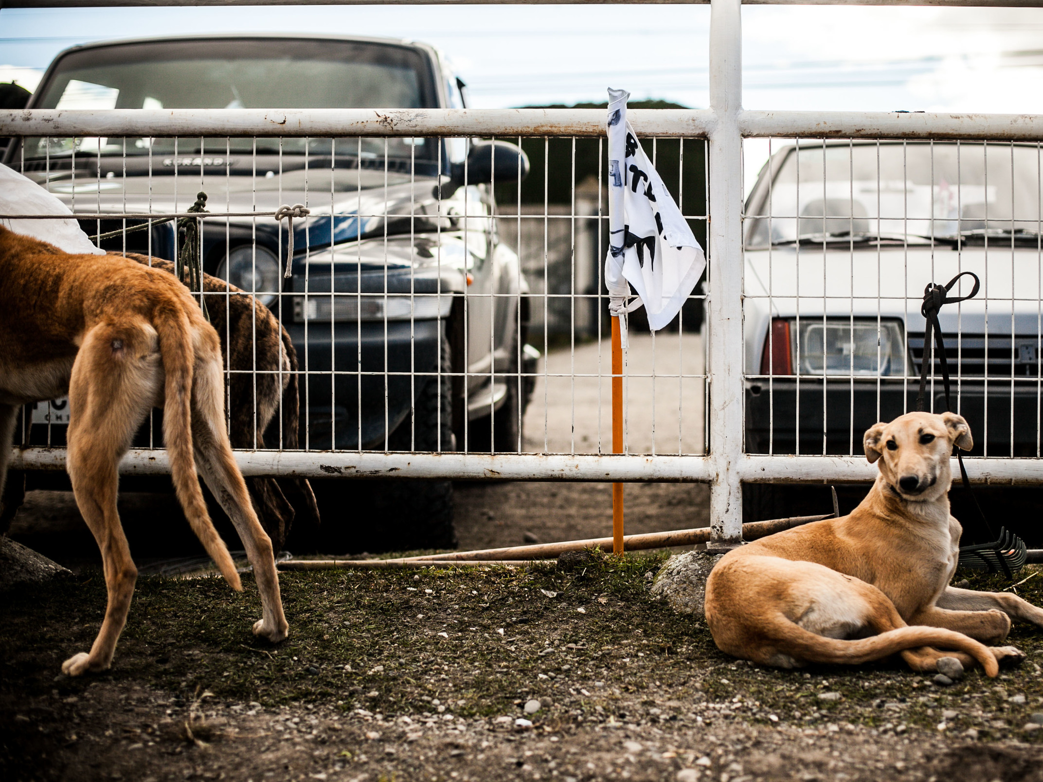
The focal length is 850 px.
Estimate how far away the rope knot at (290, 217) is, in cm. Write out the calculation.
Endpoints: (304, 205), (282, 278)
Real size ~ 27.5 cm
Size in the image = sqrt((304 - 282)**2 + (278 - 205)**2) = 76 px
Distance from the camera = focal length * real size / size in the image = 850 * 27.5 / 76 = 307.6 cm
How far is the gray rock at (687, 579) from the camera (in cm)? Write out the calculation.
Endpoints: (696, 550), (676, 611)
Real size ~ 23.6 cm
Size in the image = sqrt((696 - 676)**2 + (611 - 550)**2) = 64 px
Distance from the camera = focal length * real size / size in the image = 850 * 23.6 / 64 = 313.4 cm
